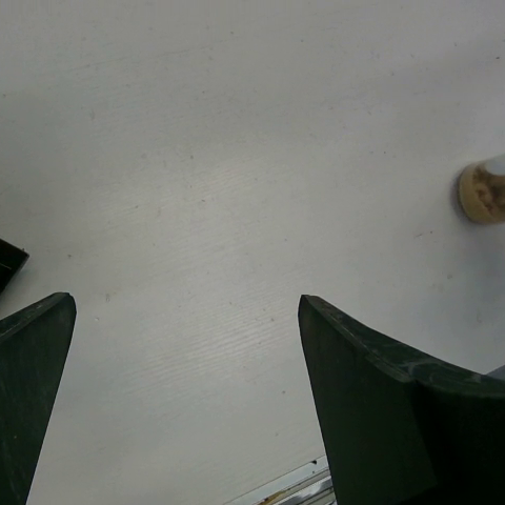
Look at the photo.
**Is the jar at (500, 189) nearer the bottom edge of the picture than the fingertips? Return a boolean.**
False

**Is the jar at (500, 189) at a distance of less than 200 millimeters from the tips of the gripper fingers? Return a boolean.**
False

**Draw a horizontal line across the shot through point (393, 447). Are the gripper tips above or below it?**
Above

